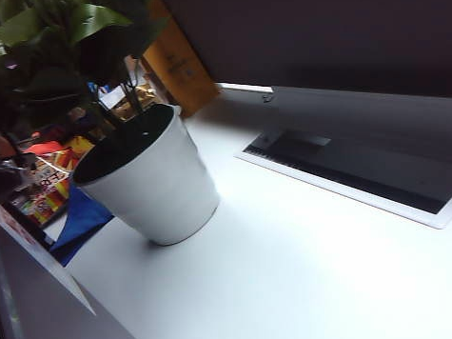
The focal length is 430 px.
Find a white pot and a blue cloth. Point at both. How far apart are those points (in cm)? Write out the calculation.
White pot: at (163, 193), depth ≈ 52.7 cm
Blue cloth: at (87, 215), depth ≈ 76.7 cm
Gap in the image plane ≈ 20.2 cm
Depth gap = 76.7 − 52.7 = 24.0 cm
Distance = √(gap in the image plane² + depth gap²) = √(20.2² + 24.0²) = 31.4 cm
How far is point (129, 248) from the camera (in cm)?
64.1
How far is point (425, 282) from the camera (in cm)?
36.0
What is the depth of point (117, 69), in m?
0.471
